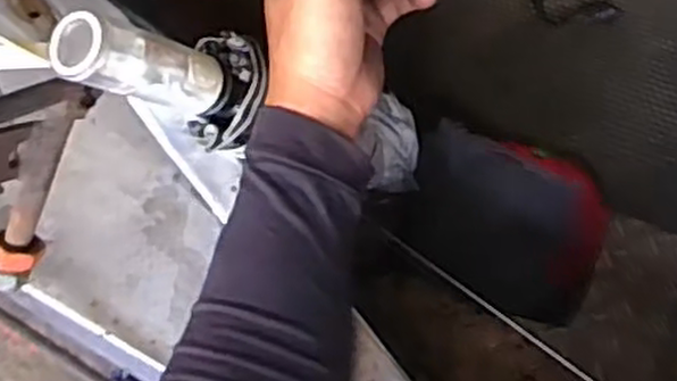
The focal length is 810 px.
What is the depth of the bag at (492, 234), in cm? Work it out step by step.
Edges: (410, 194), (599, 257)
Physical size ≈ 15.7 cm
Size in pixels = √((599 − 410)² + (257 − 194)²) = 199 px
Distance = focal length × physical size ÷ size in pixels = 810 × 15.7 ÷ 199 = 63.9 cm
